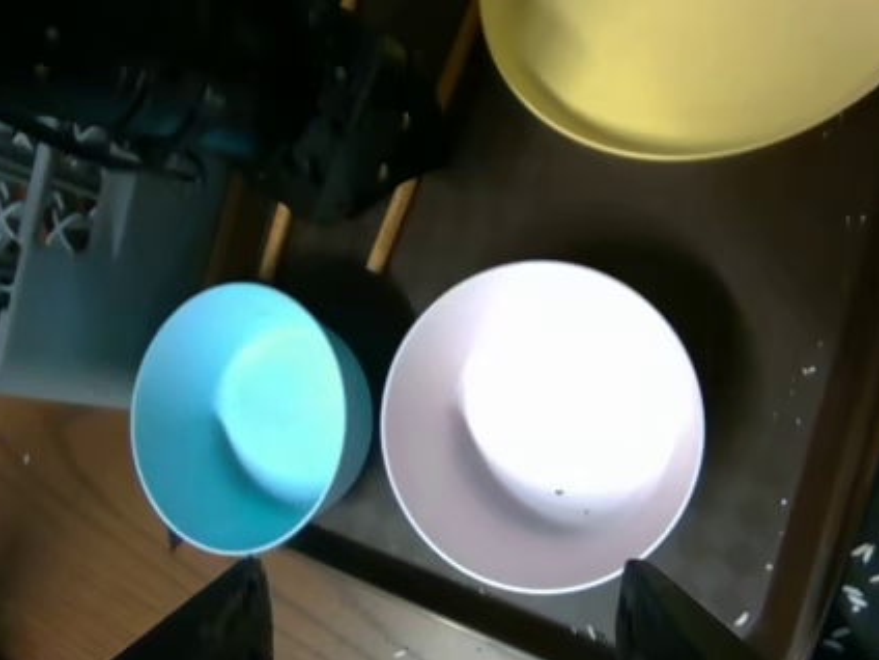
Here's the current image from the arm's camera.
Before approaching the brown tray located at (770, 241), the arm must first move 5 inches right and 0 inches up.
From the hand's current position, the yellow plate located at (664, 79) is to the right.
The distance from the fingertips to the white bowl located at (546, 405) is 8 inches.
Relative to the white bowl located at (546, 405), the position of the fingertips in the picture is lower.
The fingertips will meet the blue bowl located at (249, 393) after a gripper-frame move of 4 inches left, 3 inches down and 9 inches forward.
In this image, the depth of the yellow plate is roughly 11 inches.
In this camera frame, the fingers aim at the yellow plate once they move up.
